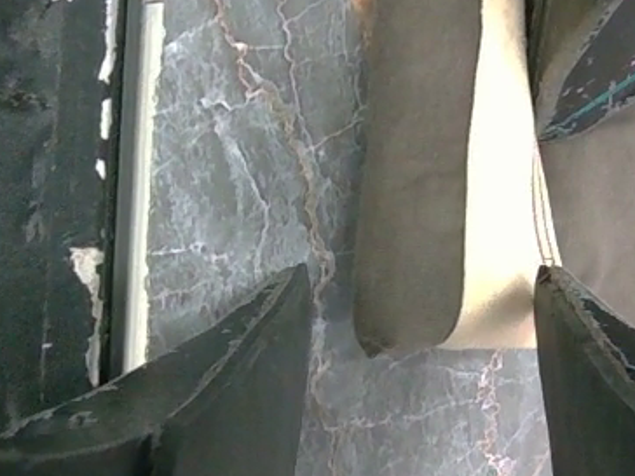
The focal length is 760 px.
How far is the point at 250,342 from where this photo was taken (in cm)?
10.5

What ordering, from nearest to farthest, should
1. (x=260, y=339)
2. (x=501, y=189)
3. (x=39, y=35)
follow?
(x=260, y=339) → (x=39, y=35) → (x=501, y=189)

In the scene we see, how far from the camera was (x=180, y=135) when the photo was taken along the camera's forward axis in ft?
0.465

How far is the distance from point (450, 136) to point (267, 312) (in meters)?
0.056

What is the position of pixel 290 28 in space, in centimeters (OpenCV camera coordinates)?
(-0.5, -4.2, 15.1)

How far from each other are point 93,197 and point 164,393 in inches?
2.21

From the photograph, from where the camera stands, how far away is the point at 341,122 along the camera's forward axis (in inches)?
6.29

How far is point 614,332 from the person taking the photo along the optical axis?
10.2cm

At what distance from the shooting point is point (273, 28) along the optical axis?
0.488ft

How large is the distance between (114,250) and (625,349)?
0.087 m

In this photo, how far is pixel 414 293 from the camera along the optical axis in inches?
5.93

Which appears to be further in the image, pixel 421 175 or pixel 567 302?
pixel 421 175

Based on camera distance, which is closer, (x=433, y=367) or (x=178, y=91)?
(x=178, y=91)

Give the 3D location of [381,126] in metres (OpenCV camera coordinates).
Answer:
(0.014, -0.024, 0.158)

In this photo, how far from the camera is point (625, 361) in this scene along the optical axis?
90 millimetres

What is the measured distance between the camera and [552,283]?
127 mm

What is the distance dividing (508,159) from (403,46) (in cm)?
3.2

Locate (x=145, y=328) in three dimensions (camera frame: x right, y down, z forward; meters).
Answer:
(-0.030, 0.016, 0.142)

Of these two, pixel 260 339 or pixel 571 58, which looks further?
pixel 571 58

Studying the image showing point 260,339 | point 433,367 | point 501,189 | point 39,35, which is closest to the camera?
point 260,339

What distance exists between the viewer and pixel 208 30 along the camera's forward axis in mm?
142

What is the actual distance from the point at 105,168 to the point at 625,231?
5.58 inches
